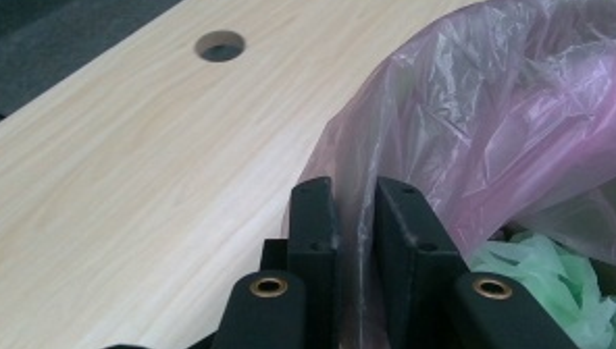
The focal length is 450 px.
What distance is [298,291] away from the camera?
70mm

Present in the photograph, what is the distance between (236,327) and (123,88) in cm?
40.0

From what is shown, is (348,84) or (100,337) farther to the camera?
(348,84)

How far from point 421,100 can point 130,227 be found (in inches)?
10.46

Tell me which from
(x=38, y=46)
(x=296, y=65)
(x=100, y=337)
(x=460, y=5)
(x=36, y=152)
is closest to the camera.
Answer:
(x=100, y=337)

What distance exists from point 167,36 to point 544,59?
1.276ft

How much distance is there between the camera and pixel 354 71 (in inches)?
16.87

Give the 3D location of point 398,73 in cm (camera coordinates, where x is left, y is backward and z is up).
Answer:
(-2.4, -11.8, 2.6)

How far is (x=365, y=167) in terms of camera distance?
0.103 m

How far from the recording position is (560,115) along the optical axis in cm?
15.4

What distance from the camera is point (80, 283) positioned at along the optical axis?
0.302 m

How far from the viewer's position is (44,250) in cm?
31.7

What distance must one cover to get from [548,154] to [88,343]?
10.88 inches

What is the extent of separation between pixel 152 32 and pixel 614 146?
0.427 metres

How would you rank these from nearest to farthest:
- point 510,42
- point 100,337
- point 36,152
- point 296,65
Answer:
point 510,42, point 100,337, point 36,152, point 296,65

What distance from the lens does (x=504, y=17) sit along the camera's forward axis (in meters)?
0.146

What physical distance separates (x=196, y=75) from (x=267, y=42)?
80 millimetres

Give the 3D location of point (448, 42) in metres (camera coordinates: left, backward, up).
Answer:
(-0.041, -0.133, 0.039)

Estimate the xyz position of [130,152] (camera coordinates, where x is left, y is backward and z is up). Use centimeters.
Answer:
(14.5, -37.0, 1.8)

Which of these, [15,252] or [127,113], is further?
[127,113]

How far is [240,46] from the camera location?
0.450 meters

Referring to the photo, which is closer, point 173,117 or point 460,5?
point 173,117

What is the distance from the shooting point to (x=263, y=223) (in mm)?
331
